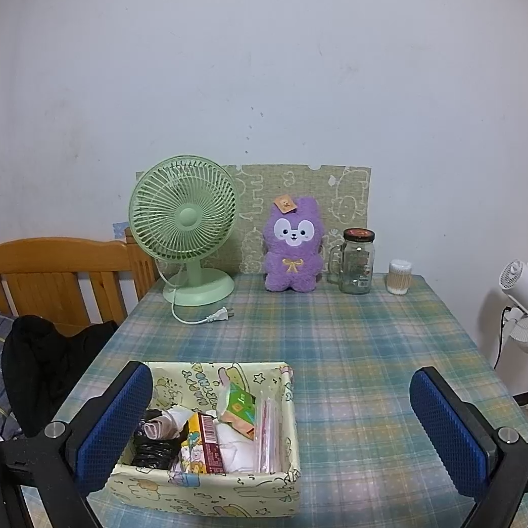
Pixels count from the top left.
Q: Determine whether the purple plush is narrower than 7 inches.
A: Yes
Q: If you measured the purple plush with a tape, what would you get along its longest side? Use inches. Roughly is fine.
A: Approx. 7 inches
Q: Which sits further from the lens, the fabric box at (232, 495) or the green desk fan?
A: The green desk fan
Q: Tell me the distance from the viewpoint to the purple plush. Use inches. Roughly is fine.
A: Approx. 27 inches
